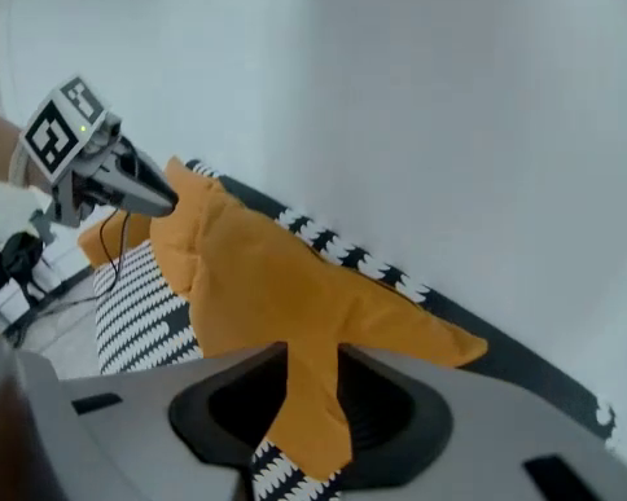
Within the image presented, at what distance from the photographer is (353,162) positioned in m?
0.273

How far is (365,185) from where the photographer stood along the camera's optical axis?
0.276 meters

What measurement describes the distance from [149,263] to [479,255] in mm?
966

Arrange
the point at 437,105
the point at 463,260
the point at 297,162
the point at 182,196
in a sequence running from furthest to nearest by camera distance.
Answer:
the point at 182,196 → the point at 297,162 → the point at 463,260 → the point at 437,105

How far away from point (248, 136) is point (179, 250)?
376 millimetres

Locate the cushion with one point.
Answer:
(280, 272)

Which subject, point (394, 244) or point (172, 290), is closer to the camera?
point (394, 244)

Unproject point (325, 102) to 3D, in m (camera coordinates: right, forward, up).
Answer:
(0.019, 0.250, 0.219)

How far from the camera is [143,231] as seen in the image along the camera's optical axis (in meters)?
0.747

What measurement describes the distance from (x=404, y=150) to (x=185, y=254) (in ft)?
1.878

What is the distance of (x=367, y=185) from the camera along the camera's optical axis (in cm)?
27.4

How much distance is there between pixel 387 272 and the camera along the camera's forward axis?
287mm

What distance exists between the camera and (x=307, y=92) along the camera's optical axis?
0.852ft

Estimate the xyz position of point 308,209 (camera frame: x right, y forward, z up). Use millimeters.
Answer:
(-9, 383, 83)

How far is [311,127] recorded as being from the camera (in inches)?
11.52

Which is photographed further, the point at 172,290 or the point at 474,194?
the point at 172,290

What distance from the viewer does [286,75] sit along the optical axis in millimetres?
265

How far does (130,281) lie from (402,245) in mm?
913
